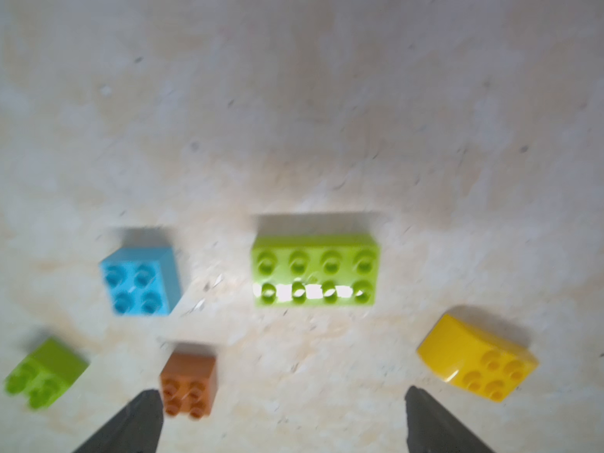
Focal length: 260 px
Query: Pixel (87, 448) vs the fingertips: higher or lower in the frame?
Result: lower
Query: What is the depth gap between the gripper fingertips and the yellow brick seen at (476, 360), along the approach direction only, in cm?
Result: 4.3 cm
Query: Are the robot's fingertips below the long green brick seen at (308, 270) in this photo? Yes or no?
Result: yes
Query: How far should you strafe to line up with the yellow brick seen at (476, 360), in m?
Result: 0.109 m to the right
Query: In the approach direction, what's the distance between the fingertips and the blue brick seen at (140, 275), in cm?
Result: 5.3 cm
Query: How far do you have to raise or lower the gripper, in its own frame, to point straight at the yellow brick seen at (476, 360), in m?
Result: 0.035 m down
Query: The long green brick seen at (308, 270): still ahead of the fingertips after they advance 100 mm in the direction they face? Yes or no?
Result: no
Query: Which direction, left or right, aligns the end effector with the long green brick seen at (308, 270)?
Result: right
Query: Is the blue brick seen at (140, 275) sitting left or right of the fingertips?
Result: left
